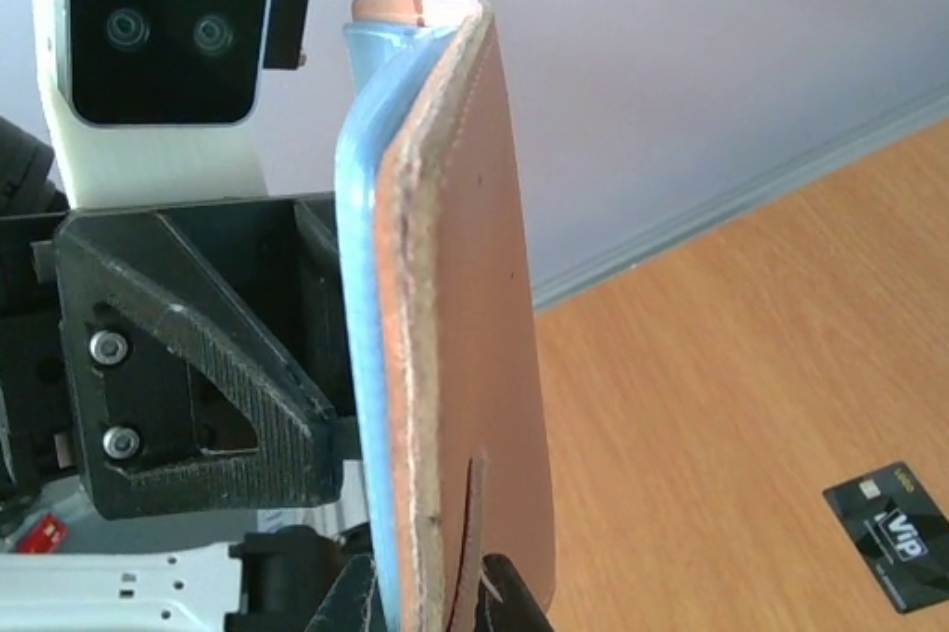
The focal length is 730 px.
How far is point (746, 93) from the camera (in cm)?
62.6
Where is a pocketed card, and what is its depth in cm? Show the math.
Position in the image: (923, 566)
Edge pixels: (867, 565), (942, 514)
Apparent size = √((942 - 867)² + (565 - 514)²) = 91 px
True size ≈ 5.5 cm
Distance = focal length · true size / apparent size = 730 · 5.5 / 91 = 44.1 cm
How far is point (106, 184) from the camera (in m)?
0.160
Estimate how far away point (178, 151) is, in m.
0.166
